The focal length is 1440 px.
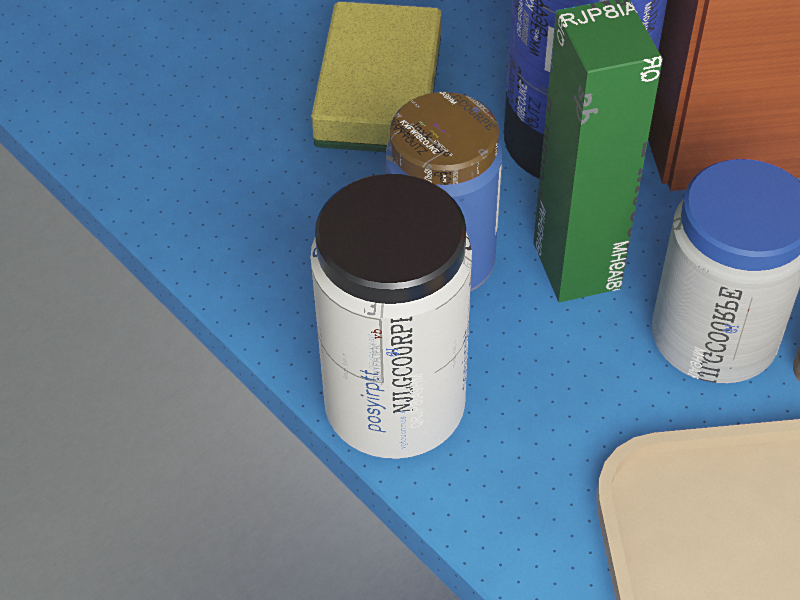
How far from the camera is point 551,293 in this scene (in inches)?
33.09

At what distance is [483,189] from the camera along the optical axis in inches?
30.26

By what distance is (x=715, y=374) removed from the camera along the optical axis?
0.787 metres

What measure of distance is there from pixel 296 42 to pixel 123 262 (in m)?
0.201

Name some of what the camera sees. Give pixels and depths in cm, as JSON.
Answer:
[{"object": "jar", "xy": [730, 271], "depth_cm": 72.4}]

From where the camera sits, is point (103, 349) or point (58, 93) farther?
point (103, 349)

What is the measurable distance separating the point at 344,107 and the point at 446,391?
23.9cm

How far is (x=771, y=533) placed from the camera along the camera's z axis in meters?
0.740

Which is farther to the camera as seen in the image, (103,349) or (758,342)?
(103,349)

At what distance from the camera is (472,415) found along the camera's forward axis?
78.9cm

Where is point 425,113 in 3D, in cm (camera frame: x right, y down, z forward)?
(1.4, -10.0, 77.2)

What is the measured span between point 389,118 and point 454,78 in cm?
8.2

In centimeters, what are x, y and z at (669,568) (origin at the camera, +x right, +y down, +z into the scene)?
(13.7, 13.6, 72.8)

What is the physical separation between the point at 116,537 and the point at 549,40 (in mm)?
1152

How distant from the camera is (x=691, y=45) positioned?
2.628 ft

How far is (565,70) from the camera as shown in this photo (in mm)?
725

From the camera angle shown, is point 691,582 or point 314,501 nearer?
point 691,582

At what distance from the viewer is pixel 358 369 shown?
2.320ft
